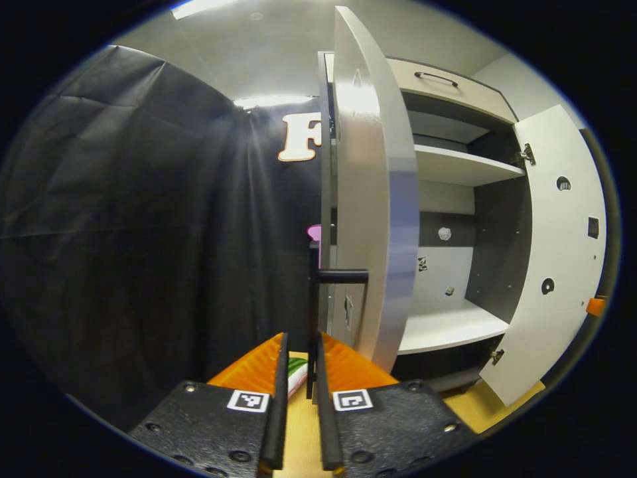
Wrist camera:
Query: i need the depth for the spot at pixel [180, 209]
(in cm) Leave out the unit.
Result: 56.5
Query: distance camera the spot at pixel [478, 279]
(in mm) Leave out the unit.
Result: 552
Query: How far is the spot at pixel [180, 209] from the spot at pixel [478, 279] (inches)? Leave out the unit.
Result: 39.6
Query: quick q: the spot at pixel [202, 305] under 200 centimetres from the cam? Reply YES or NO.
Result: YES
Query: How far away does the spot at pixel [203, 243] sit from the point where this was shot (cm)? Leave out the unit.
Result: 72.8
